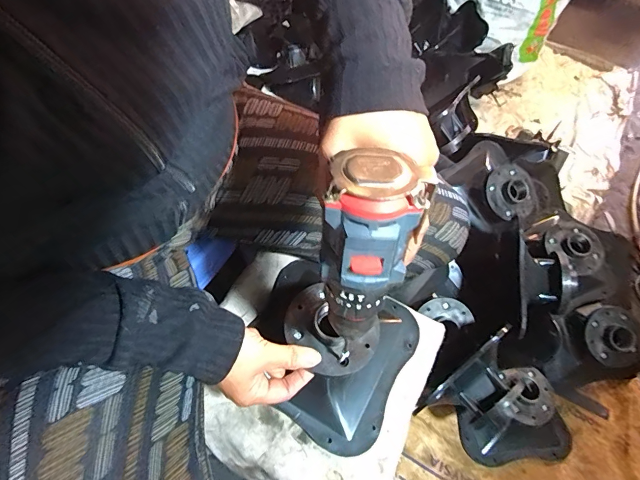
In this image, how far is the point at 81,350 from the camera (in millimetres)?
301

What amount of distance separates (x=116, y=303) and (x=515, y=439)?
2.223 ft

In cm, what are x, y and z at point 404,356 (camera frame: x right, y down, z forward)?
(9.9, 13.8, 46.9)

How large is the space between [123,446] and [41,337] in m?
0.104

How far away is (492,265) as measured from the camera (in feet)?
2.491

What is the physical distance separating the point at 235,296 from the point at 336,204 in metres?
0.305

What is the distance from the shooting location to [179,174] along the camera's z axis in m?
0.302

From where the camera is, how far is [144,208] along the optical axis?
0.301 meters

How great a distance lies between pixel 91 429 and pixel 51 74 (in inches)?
9.79

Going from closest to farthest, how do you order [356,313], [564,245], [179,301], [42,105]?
[42,105] → [356,313] → [179,301] → [564,245]

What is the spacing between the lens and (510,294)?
2.403 feet

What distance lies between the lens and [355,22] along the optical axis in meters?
0.253

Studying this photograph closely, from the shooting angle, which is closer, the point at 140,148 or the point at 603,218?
the point at 140,148

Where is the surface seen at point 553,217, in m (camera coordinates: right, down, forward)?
(0.451, -0.044, 0.779)

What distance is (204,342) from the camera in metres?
0.326

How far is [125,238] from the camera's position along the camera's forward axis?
33.5 cm

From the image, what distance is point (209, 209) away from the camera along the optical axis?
0.453 metres

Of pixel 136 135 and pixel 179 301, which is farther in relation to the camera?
pixel 179 301

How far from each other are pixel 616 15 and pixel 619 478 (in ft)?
5.779

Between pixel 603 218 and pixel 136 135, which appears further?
pixel 603 218

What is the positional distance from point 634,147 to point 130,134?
137.1cm

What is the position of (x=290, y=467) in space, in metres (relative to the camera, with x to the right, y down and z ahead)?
(-0.031, 0.232, 0.403)

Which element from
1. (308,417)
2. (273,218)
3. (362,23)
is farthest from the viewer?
(273,218)
